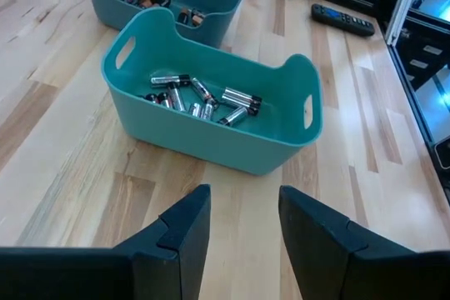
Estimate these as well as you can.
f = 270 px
What's the lateral misalignment of the silvery battery at 173,90 relative to the jaws? A rough figure will do.
left by 7 centimeters
Does the teal plastic bin at 251,147 sit on the left-hand side of the gripper in this picture? (yes/no)
no
Is the silver battery at 196,107 to the gripper's left or to its right?
left
the silver-and-black battery at 238,115 less than 10 centimeters from the end effector fingertips
(yes/no)
no
How far ahead of the fingertips, in the direction they point, is the silver battery at 196,107? A rough figure will do.
22 centimeters
